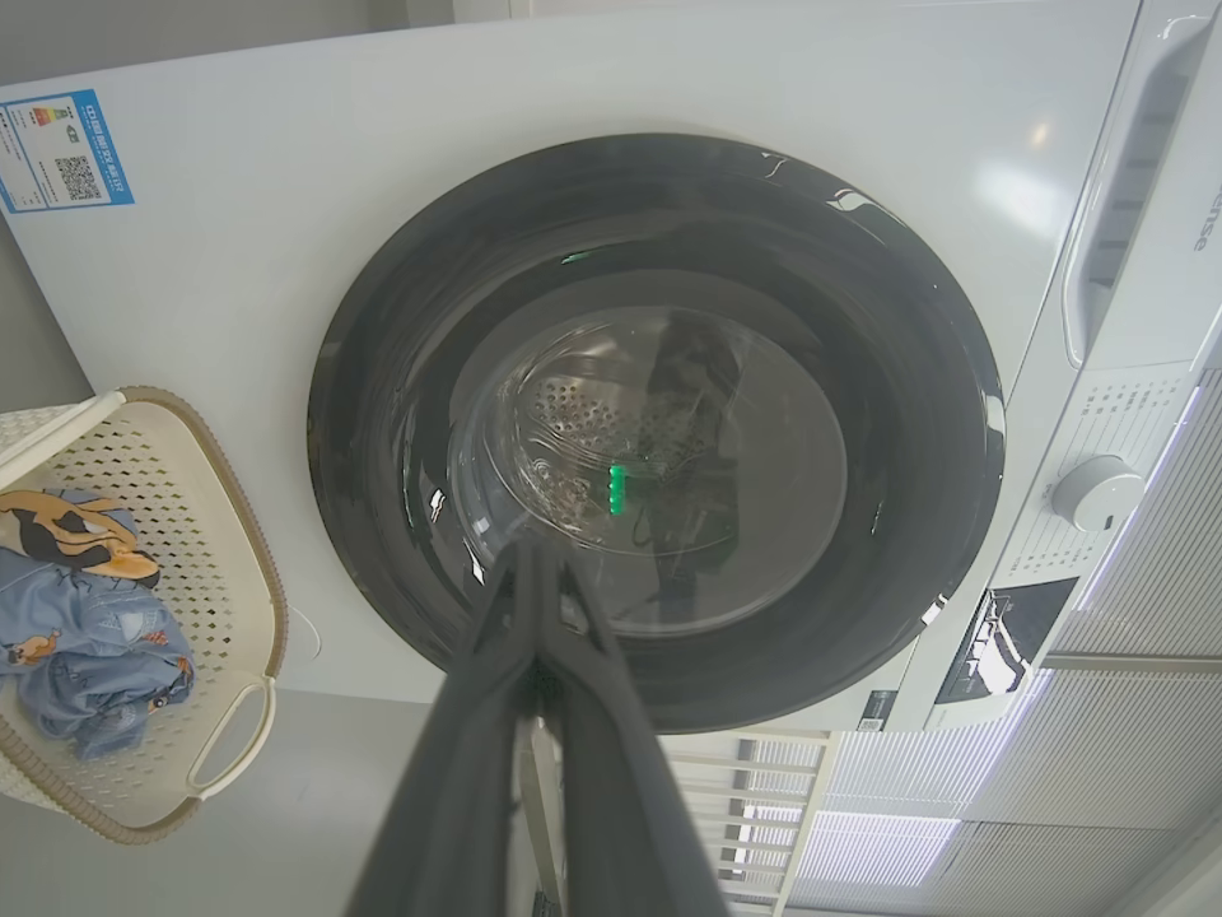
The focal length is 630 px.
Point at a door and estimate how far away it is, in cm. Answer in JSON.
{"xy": [885, 420], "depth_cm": 41.4}
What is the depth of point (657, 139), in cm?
32.2
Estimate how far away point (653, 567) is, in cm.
55.0
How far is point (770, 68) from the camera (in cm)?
31.9
